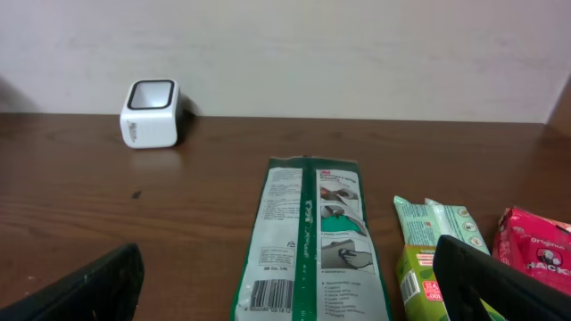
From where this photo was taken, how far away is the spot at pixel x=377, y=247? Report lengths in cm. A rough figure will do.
It's about 32 cm away.

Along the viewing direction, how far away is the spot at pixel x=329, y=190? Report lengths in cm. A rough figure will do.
Its depth is about 37 cm.

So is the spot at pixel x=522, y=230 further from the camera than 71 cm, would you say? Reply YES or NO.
NO

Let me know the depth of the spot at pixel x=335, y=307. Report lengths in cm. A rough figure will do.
24 cm.

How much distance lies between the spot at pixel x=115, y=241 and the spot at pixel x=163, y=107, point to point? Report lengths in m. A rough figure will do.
approx 0.25 m

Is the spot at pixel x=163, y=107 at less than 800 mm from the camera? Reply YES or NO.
YES

